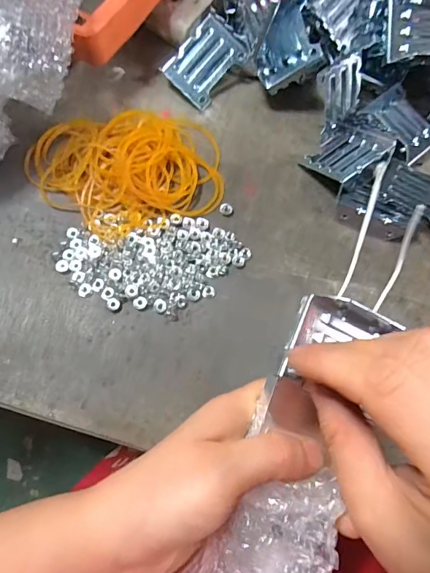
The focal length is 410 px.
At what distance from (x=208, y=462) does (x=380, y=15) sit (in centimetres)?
34.0

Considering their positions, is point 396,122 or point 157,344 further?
point 396,122

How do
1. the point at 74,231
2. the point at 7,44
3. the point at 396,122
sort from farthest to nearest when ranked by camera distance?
1. the point at 396,122
2. the point at 74,231
3. the point at 7,44

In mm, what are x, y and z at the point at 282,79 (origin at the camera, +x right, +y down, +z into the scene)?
(52, -159, 324)

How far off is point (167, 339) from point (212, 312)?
37 mm

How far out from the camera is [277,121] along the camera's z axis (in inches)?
13.50

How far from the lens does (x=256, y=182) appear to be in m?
0.322

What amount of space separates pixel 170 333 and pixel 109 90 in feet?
0.694

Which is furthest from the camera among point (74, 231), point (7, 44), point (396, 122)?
point (396, 122)

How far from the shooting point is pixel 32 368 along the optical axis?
0.265m

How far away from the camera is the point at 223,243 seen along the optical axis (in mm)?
299

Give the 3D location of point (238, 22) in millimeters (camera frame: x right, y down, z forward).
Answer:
(18, -209, 334)

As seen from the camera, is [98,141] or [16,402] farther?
[98,141]

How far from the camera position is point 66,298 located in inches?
11.07

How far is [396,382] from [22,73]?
264mm

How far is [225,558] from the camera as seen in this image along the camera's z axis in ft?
0.573

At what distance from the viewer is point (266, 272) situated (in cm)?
29.8

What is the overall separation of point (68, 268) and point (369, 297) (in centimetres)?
21.5

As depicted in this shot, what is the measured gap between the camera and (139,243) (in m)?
0.292

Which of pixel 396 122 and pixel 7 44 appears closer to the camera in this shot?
pixel 7 44

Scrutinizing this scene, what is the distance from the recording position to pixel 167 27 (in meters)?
0.344

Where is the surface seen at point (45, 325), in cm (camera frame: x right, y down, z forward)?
(-11.6, 2.7, 27.6)
